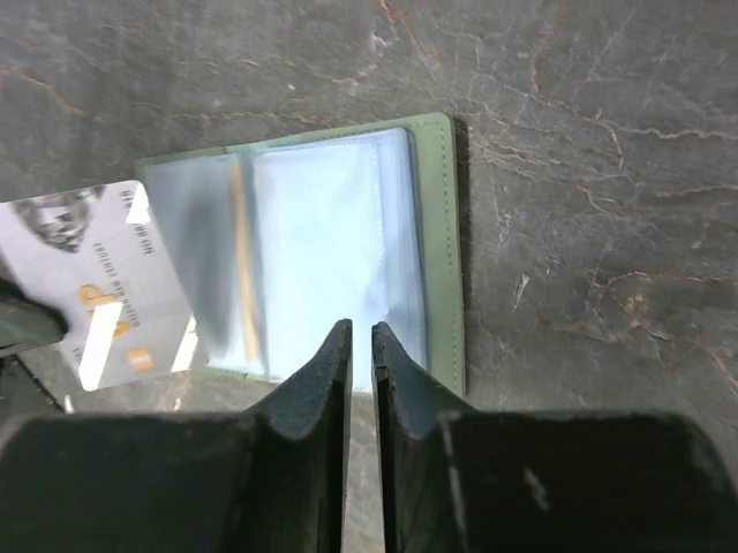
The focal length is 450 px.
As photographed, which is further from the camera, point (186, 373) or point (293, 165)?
point (186, 373)

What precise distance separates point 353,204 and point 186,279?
0.10 m

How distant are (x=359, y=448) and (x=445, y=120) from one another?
13.5 cm

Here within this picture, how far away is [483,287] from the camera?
0.514ft

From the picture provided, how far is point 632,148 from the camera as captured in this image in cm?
13.0

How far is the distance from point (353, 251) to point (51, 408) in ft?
0.86

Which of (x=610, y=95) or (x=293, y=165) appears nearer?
(x=610, y=95)

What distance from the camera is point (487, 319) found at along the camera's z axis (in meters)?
0.16

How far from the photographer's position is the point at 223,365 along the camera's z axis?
0.692ft

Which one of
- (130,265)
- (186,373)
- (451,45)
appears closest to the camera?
(451,45)

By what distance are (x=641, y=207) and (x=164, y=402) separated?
0.24 metres

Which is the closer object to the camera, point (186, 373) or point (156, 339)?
point (156, 339)

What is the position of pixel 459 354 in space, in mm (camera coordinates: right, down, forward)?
(33, 27, 159)

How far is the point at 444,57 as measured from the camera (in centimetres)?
15.0

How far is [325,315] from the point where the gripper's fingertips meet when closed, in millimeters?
31

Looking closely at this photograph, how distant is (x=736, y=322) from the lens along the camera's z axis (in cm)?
12.6

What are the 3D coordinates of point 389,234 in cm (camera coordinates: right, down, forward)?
(0.8, -1.5, 15.8)

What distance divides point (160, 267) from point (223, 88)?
0.08m

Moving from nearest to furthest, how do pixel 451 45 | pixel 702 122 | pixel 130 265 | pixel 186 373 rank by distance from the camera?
pixel 702 122 → pixel 451 45 → pixel 130 265 → pixel 186 373

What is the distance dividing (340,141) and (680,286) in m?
0.12

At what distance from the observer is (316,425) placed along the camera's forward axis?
0.07 meters

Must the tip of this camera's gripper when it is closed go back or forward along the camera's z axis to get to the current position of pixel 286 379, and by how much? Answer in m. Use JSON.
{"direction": "back", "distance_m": 0.054}

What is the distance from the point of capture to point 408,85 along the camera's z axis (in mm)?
157

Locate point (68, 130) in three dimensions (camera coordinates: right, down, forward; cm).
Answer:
(-16.2, -8.0, 24.3)

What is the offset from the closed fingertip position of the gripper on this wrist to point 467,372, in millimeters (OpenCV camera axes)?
(39, 17, 15)

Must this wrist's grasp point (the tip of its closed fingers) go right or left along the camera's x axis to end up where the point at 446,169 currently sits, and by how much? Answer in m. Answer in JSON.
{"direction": "right", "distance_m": 0.029}

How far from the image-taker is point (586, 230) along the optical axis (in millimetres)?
140
